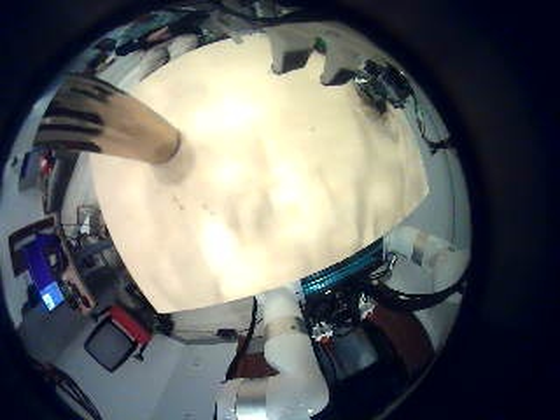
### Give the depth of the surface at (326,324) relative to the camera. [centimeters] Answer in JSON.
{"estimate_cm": 40.7}

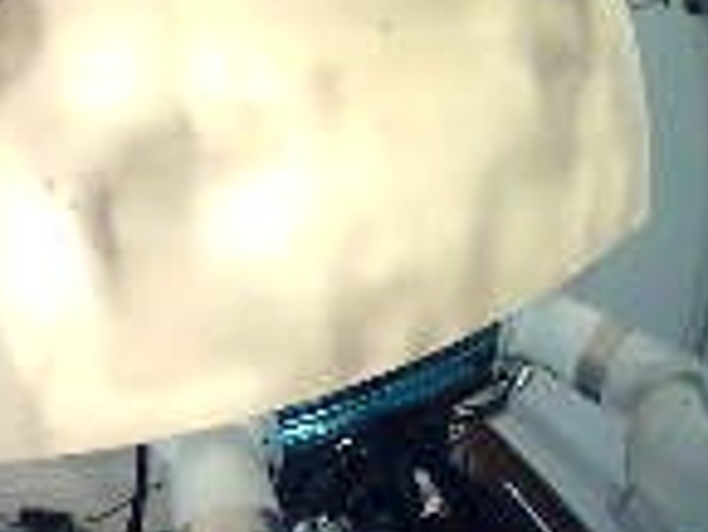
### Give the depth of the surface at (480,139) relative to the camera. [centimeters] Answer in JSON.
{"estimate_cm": 36.4}

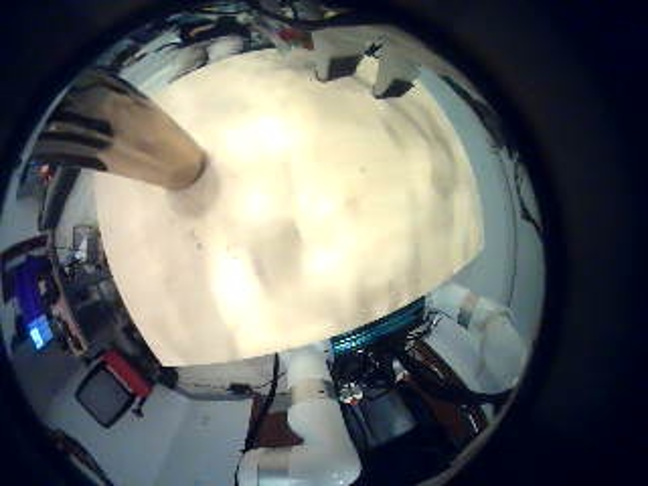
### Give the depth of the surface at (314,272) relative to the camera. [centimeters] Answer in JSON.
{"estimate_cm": 26.9}

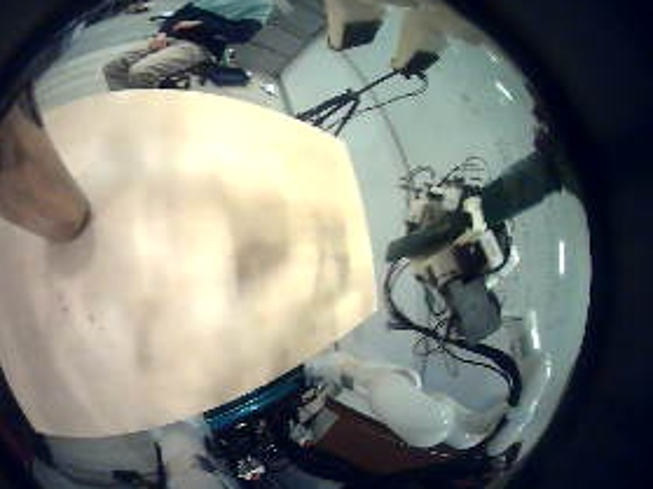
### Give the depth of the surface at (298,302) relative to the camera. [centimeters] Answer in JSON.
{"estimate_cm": 45.2}

